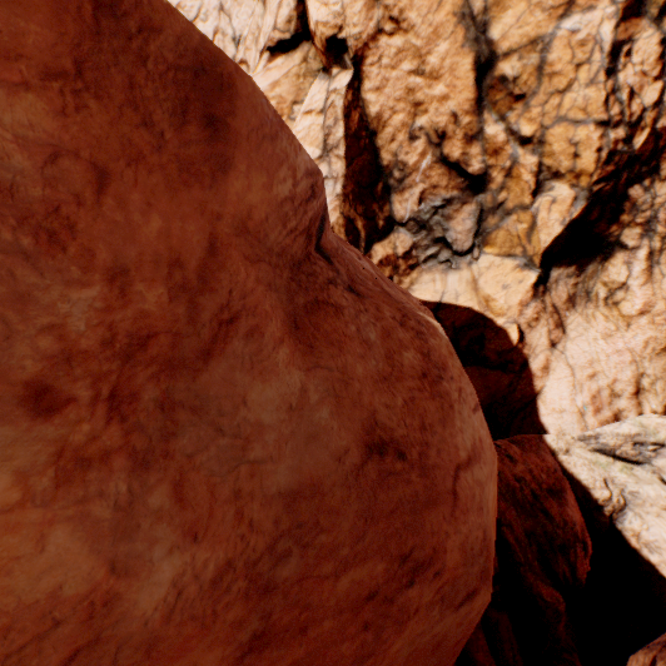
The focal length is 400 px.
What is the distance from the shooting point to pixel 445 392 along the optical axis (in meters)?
4.53

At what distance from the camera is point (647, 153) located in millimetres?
14818

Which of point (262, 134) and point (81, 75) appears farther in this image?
point (262, 134)

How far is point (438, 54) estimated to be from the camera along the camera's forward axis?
16315mm

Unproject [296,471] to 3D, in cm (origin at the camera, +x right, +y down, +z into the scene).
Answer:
(-24, 92, 266)

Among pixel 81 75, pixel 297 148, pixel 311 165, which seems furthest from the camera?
pixel 311 165

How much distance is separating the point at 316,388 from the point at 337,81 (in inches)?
779

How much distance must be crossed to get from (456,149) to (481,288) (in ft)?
20.4

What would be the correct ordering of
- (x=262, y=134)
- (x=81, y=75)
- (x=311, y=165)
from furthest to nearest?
(x=311, y=165) → (x=262, y=134) → (x=81, y=75)

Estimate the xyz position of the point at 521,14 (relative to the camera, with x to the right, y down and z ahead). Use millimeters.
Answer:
(6723, -11349, 14306)

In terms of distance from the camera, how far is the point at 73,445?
4.94 ft

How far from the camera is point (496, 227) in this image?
1831 cm

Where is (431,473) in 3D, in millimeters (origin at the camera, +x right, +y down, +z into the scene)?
(894, 1278, 3630)

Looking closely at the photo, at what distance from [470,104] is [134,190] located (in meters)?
18.3

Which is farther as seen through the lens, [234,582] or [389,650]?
[389,650]

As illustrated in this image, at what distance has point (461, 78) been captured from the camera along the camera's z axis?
16.2 m

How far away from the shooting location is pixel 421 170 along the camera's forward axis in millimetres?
18882

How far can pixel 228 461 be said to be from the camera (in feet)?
7.50

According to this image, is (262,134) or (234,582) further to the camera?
(262,134)

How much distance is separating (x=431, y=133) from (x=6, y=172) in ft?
63.4

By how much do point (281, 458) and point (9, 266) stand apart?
1.80 meters

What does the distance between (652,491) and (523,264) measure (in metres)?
9.56

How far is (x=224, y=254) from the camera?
2367 millimetres
